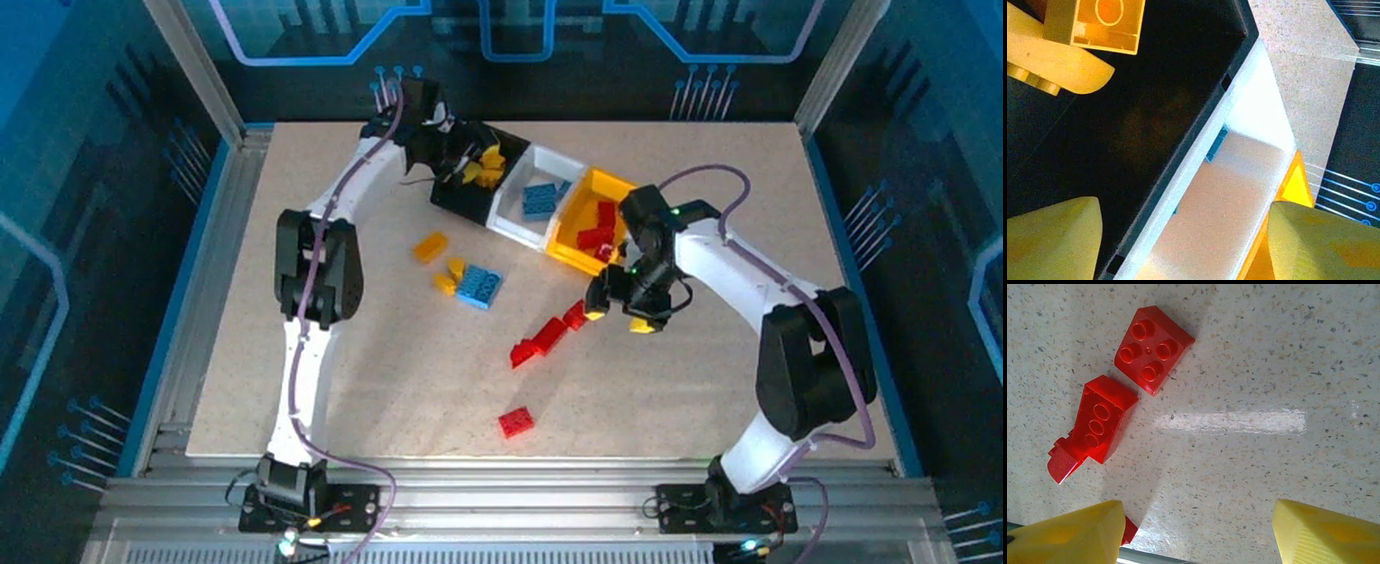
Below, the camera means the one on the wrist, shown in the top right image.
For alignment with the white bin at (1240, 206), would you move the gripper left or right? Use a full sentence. Horizontally, the white bin at (1240, 206) is offset from the gripper to the right.
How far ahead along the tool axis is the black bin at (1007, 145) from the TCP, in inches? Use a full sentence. For the fingertips to be even with the black bin at (1007, 145), the arm must advance 2.5 inches.
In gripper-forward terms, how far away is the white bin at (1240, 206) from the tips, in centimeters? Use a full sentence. The fingertips would draw level with the white bin at (1240, 206) after a forward move of 11.0 centimeters.
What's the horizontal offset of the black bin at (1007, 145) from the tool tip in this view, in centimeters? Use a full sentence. Taken left-right from the claw, the black bin at (1007, 145) is located 8.6 centimeters to the left.
